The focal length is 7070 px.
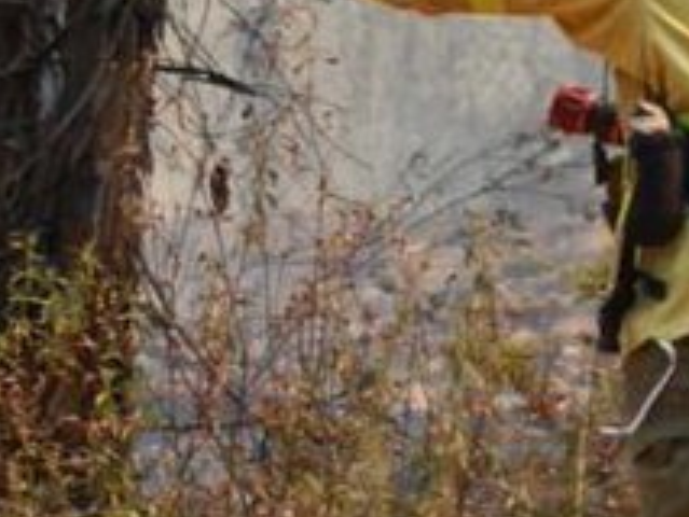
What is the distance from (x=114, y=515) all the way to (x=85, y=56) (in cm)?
236

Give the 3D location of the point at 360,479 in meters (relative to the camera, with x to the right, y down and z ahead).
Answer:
(0.02, 0.33, 10.51)

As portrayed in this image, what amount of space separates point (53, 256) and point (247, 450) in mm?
1389

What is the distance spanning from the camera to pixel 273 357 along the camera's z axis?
1146 centimetres

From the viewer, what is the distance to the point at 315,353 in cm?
1147

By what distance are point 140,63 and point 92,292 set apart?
120 cm

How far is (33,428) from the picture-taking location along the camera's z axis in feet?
34.6

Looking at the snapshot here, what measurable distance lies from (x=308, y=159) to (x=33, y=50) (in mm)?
1439

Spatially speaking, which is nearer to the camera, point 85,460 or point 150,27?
point 85,460

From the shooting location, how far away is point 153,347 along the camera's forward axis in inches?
503

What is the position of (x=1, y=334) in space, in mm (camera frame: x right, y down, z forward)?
(-551, 122, 11370)

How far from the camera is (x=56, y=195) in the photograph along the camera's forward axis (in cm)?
1244

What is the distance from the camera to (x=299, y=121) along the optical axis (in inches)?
494

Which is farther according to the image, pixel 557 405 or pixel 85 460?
pixel 557 405

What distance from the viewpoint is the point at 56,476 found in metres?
10.3

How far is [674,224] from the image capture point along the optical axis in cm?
1079

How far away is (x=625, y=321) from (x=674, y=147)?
43cm

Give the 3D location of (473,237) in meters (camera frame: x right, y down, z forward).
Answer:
(0.22, -0.03, 11.76)

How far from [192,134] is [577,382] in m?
1.01

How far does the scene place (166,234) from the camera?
1266cm
